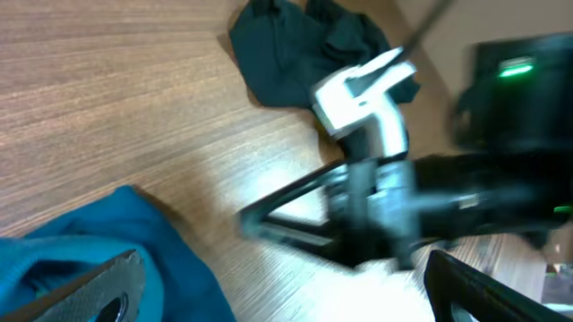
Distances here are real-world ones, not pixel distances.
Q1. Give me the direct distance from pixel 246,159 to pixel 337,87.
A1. My estimate is 14.6 cm.

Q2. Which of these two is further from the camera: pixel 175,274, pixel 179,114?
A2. Farther: pixel 179,114

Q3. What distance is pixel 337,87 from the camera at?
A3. The camera is 19.6 cm from pixel 337,87.

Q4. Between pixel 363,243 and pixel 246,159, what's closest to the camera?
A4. Closer: pixel 363,243

